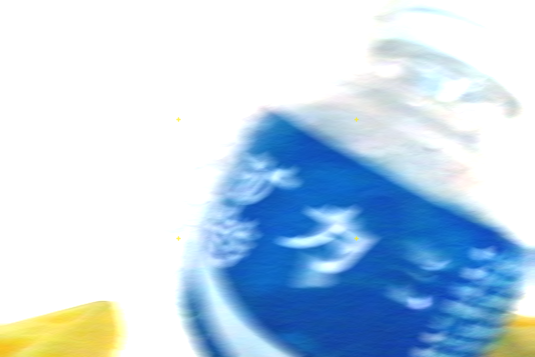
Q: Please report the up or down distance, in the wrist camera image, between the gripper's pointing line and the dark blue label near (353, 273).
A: up 41mm
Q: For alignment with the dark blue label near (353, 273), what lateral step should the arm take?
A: right 9mm
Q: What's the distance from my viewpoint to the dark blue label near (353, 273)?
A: approximately 49mm
